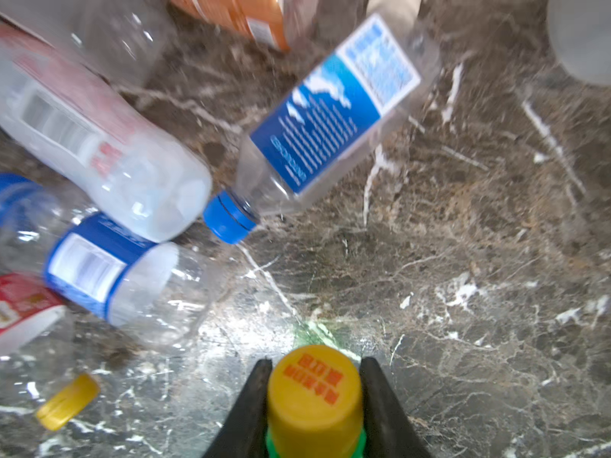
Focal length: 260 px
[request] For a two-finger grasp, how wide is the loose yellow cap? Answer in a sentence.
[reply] The real width of the loose yellow cap is roughly 1.8 centimetres.
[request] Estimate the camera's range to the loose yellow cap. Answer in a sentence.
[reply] The loose yellow cap appears at a camera distance of 16.7 centimetres.
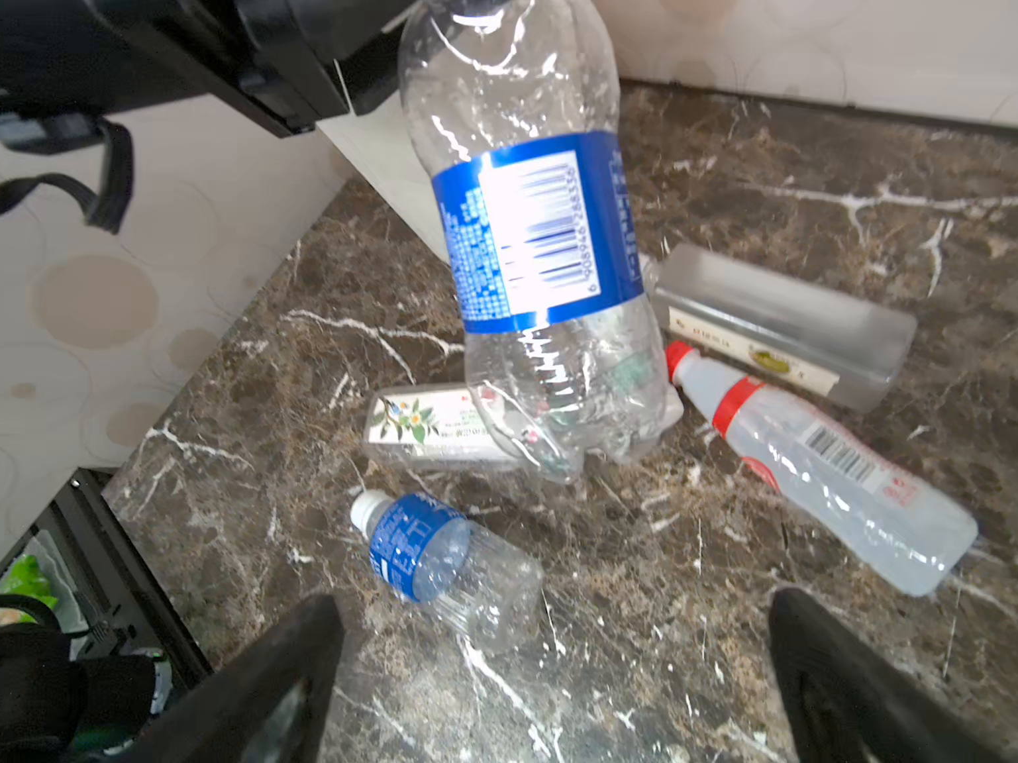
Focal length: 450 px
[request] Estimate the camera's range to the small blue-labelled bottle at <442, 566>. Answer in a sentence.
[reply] The small blue-labelled bottle at <442, 566> appears at a camera distance of 30.1 centimetres.
